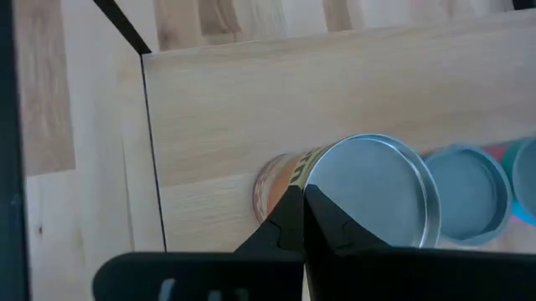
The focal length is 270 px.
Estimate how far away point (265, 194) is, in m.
0.185
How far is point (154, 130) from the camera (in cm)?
21.3
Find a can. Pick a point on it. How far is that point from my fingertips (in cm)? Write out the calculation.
Where the fingertips would meet: at (297, 199), depth: about 10.9 cm
Can: at (467, 172), depth: about 17.5 cm
Ahead = object depth - fingertip depth = 17.5 - 10.9 = 6.6 cm
Right of the fingertips: about 11.7 cm
Down from the fingertips: about -0.6 cm
Total distance = sqrt(ahead^2 + right^2 + down^2) = sqrt(6.6^2 + 11.7^2 + (-0.6)^2) = 13.4 cm
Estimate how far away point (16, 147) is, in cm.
24.3
